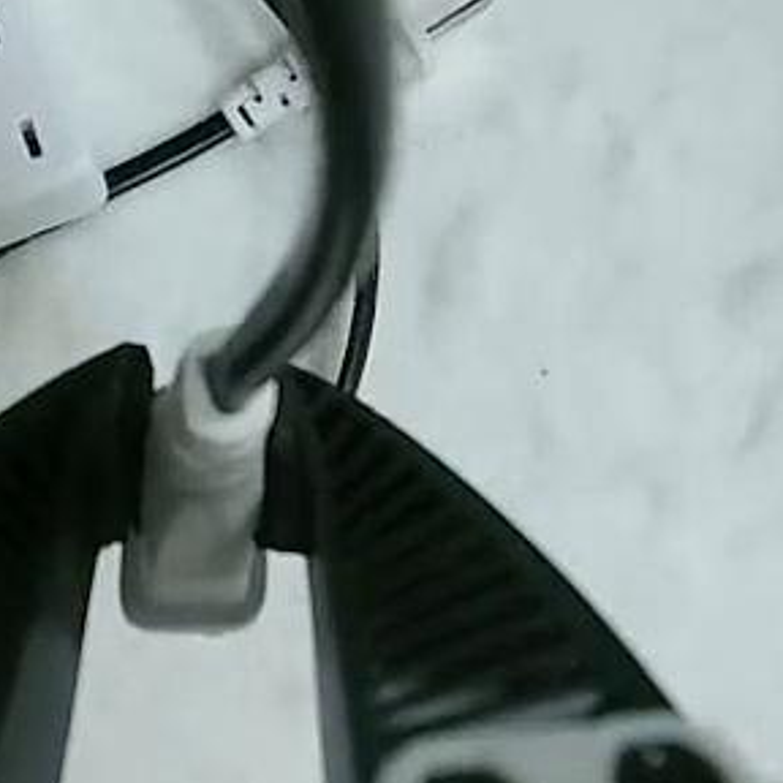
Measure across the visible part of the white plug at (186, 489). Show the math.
Physical span ≈ 1.3 cm
Edge pixels: (142, 483), (263, 501)
Span in the image = √((263 − 142)² + (501 − 483)²) = 122 px
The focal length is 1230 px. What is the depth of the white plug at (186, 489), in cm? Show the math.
Distance from the camera = focal length × physical span ÷ span in the image = 1230 × 1.3 ÷ 122 = 13.1 cm
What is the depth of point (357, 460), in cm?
11.9
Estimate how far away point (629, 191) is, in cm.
22.4
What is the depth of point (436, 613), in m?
0.095
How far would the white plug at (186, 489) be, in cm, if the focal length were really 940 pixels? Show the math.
Distance from the camera = focal length × physical span ÷ span in the image = 940 × 1.3 ÷ 122 = 10.0 cm
